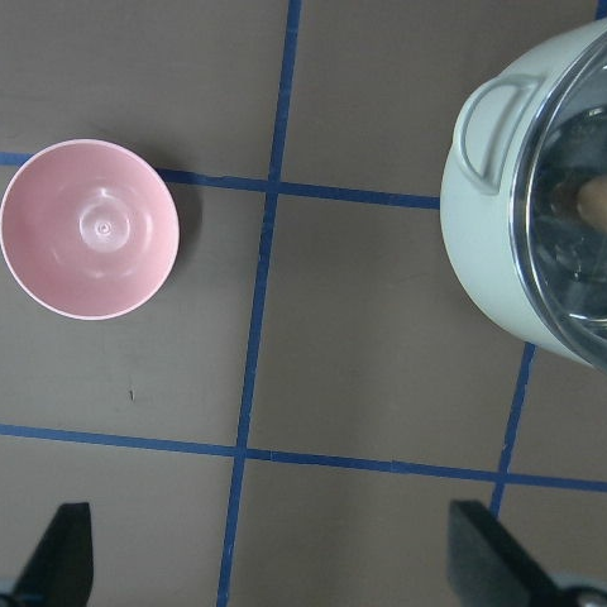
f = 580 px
[request] How much up or down, in end-effector terms, separates the jaws' aim from the egg at (601, 192)?
[reply] 4.4 in up
[request] Along the approach axis, how far is the lid at (567, 190) ahead of the jaws?
[reply] 11.2 in
[request] How far is the egg at (601, 192) displaced sideways from the gripper fingers?
[reply] 10.4 in to the right
